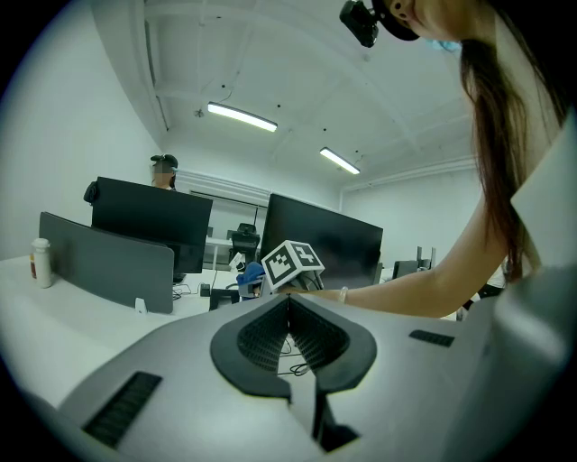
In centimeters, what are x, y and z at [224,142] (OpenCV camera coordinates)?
(-152.7, -215.1, 289.1)

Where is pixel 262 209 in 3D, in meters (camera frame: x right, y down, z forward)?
(-0.655, -0.521, 3.715)

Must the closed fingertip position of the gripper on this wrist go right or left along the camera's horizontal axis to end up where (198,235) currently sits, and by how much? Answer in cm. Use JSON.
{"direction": "left", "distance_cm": 40.8}

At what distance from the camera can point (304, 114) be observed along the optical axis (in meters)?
2.164

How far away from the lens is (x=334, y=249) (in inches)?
18.68

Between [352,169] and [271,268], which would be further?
[352,169]

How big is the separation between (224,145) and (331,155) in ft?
8.352

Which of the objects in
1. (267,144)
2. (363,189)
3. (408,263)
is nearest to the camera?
(408,263)

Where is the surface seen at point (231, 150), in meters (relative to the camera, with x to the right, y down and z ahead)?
(-1.371, -1.949, 2.985)

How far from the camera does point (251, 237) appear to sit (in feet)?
8.184

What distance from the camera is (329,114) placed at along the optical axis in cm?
206.4

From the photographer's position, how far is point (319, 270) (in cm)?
23.2

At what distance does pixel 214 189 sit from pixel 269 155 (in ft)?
5.509

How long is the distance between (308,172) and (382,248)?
289.8cm

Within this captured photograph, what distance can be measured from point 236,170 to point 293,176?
60.21 inches

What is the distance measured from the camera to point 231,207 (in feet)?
10.844

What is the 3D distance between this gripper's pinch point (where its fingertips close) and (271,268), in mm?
129

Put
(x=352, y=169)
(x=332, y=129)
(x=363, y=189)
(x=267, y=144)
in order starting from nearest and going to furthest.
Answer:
(x=332, y=129), (x=352, y=169), (x=267, y=144), (x=363, y=189)

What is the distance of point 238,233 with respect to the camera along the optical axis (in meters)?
2.423

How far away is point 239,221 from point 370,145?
369.1cm

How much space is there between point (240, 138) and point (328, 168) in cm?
258.4

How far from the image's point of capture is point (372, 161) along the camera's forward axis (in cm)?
310.3

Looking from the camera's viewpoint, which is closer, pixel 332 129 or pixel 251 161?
pixel 332 129

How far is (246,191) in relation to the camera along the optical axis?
126.97 inches

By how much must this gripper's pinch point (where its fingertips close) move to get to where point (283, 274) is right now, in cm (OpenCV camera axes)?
(-1.3, 2.2, 10.5)

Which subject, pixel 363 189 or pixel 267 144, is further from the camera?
pixel 363 189

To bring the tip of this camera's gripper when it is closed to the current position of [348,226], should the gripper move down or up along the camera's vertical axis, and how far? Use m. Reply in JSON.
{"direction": "up", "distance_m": 0.063}
